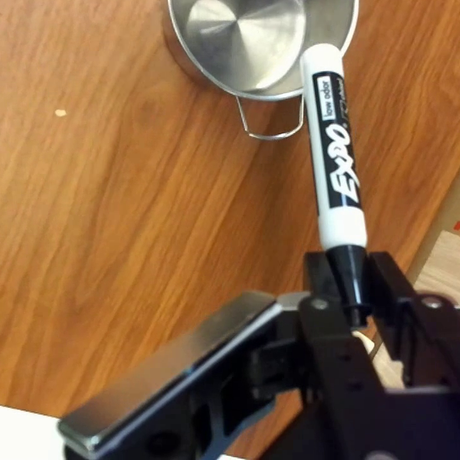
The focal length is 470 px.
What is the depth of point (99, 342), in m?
0.30
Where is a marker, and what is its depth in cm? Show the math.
Location: (342, 224)
Edge pixels: (314, 177), (356, 171)
Size in the image = √((356 - 314)² + (177 - 171)²) = 42 px
Real size ≈ 1.6 cm
Distance = focal length × real size / size in the image = 470 × 1.6 / 42 = 17.9 cm
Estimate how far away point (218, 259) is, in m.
0.31
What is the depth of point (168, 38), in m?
0.26
